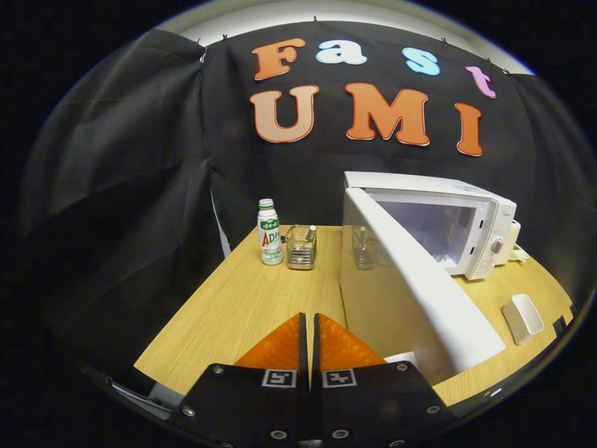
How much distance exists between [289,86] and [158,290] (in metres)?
1.09

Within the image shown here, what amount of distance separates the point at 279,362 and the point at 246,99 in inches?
40.08

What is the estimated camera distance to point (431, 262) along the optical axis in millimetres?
116

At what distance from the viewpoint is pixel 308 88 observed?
0.67m

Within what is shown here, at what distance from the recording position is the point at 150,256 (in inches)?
23.79

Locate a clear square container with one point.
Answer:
[301,247]

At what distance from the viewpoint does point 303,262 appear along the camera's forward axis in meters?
0.52

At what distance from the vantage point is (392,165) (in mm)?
735

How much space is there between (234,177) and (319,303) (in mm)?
786

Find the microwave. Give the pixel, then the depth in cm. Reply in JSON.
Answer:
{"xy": [462, 229], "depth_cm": 37.1}

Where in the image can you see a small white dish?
[522, 318]

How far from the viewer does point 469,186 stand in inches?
15.81

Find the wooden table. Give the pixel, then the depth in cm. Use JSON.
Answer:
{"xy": [239, 305], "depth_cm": 39.7}

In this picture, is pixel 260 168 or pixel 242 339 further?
pixel 260 168

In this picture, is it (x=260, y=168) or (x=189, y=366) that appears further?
(x=260, y=168)

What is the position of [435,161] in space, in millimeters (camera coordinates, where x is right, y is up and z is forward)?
(565, 308, 672)

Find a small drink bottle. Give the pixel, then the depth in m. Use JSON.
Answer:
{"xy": [270, 232], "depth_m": 0.512}

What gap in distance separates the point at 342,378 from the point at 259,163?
92.9cm

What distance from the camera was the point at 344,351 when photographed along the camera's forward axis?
3.39 inches

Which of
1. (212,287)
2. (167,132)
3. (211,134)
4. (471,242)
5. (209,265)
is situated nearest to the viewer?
(471,242)

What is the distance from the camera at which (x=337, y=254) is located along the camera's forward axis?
0.56 metres

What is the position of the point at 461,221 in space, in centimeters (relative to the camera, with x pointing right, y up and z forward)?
(39.4, 1.3, 37.9)
